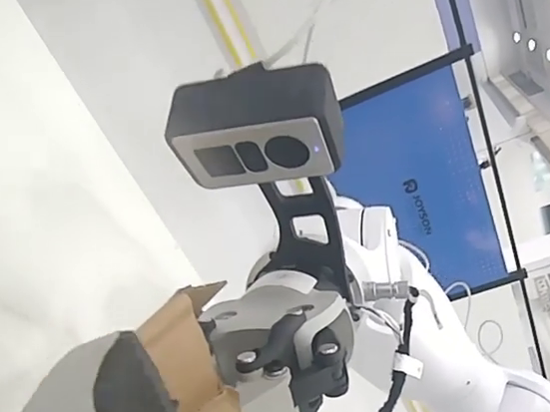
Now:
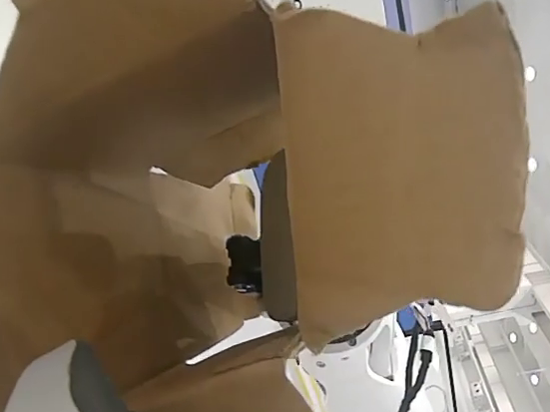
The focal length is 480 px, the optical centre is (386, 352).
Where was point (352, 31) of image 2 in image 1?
moved
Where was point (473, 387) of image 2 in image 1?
out of view
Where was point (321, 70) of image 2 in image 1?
moved
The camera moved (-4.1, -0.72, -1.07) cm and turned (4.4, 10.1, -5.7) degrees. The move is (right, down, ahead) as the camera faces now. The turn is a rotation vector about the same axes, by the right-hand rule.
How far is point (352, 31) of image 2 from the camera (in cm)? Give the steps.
Same point in image 1: it moved, so can't triangulate
Depth by eye ≈ 8.7 cm
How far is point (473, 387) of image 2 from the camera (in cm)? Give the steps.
Same point in image 1: out of view, so can't triangulate
Depth by eye ≈ 692.6 cm
